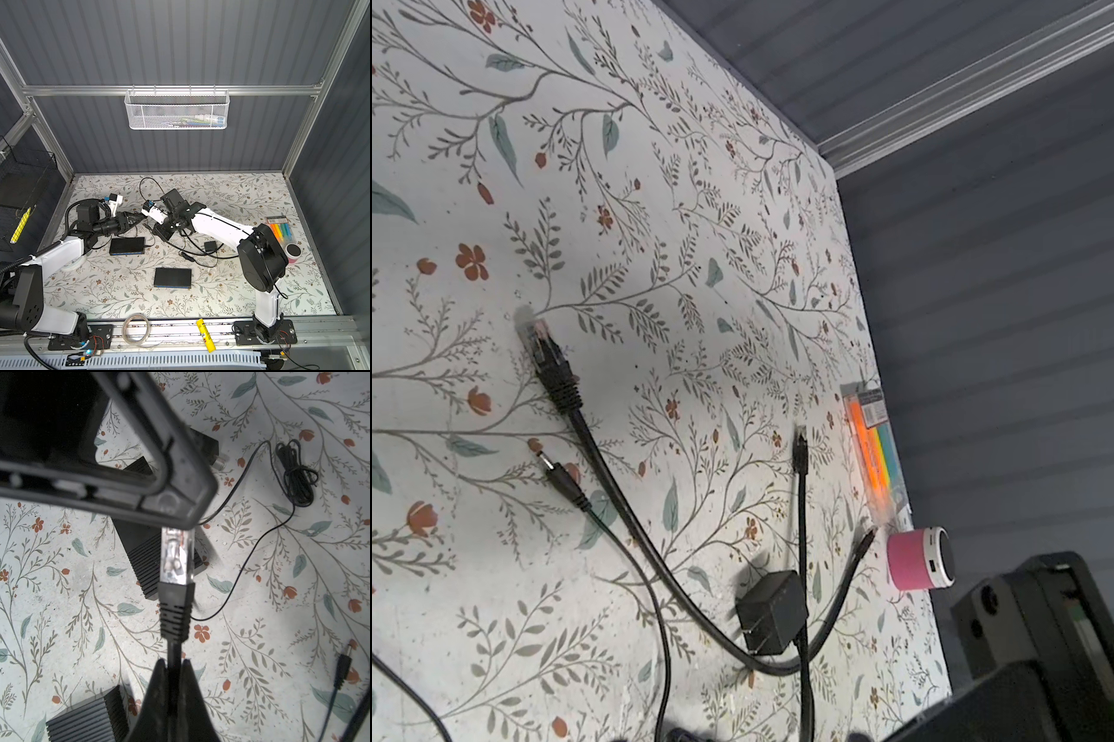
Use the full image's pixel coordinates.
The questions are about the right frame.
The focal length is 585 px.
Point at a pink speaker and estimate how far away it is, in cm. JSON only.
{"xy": [921, 559], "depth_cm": 63.1}
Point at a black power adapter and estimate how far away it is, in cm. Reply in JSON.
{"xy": [771, 614], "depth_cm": 37.0}
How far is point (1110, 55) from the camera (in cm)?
66.5
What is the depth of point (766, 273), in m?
0.535
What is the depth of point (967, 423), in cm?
76.5
